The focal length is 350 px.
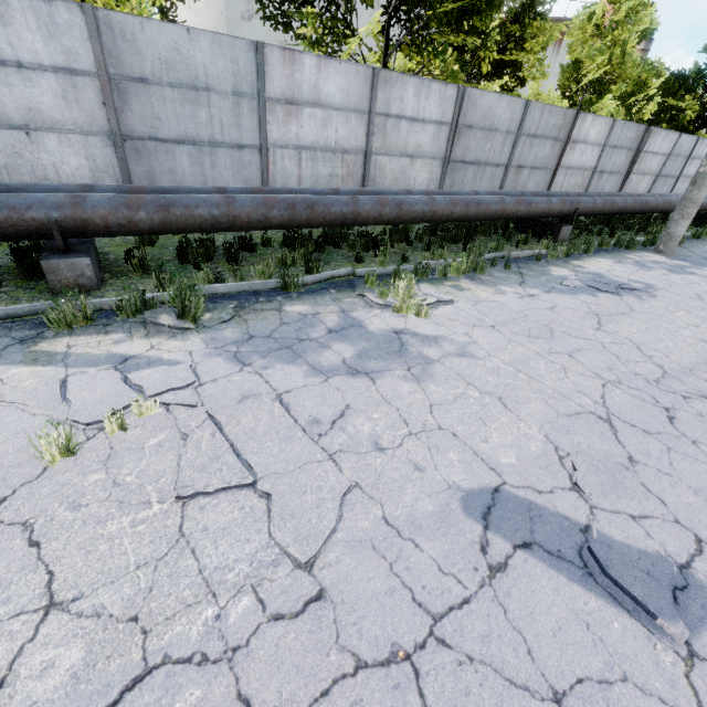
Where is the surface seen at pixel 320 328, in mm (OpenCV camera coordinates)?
(-455, -347, 4934)

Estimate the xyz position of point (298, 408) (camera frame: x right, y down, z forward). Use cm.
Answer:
(-54, 54, 350)

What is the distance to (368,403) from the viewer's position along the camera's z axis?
12.0 feet

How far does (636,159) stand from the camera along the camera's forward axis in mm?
16172

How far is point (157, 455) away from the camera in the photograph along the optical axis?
113 inches

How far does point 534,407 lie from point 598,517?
4.33 ft

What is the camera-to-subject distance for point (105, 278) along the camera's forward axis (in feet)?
18.7

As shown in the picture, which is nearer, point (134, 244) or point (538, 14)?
point (134, 244)

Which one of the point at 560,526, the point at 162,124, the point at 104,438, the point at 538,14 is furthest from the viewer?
the point at 538,14

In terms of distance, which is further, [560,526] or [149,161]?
[149,161]

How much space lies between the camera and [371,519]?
2.56m

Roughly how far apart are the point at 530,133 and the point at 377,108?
6.30m

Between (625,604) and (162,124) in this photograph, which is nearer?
(625,604)

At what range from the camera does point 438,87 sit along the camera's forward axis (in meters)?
9.70

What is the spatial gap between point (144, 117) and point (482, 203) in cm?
747

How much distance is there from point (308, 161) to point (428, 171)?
4.01 meters

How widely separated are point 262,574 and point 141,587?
0.68 metres

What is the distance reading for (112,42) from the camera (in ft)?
20.3

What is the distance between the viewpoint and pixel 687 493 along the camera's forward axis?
9.93ft

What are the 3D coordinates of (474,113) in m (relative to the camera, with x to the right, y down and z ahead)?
(3.60, -7.15, 10.52)

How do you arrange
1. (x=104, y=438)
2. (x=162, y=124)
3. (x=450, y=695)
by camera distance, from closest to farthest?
(x=450, y=695), (x=104, y=438), (x=162, y=124)

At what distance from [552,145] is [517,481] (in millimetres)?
14467

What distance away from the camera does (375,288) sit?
6309 millimetres
